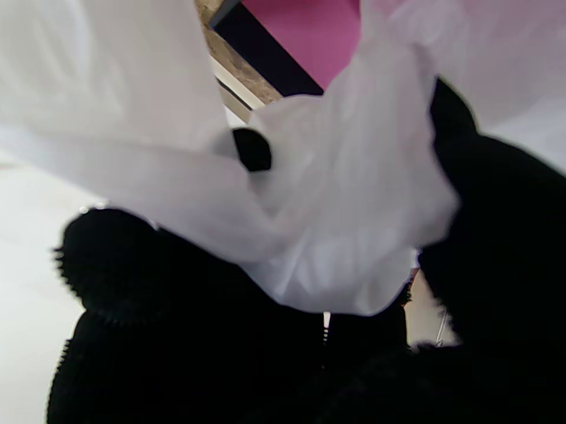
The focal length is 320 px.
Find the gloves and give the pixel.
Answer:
(535, 235)

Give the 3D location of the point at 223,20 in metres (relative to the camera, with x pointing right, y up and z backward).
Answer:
(-0.022, 0.071, -0.118)

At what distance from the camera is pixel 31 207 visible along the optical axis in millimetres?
307

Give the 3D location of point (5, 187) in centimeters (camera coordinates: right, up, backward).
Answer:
(-26.2, 2.3, -29.3)

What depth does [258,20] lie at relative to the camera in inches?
4.76

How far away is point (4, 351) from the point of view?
311 mm

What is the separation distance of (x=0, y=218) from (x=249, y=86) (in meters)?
0.27

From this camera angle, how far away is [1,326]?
1.011 ft

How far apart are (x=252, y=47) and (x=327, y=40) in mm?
30

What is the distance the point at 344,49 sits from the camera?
130mm

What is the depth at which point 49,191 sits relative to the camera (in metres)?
0.31

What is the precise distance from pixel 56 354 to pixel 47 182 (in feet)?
0.60

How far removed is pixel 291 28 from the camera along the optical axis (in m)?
0.12

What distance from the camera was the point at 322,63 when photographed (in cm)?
13.7

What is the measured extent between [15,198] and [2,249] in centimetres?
5.2

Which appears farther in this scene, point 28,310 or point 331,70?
point 28,310
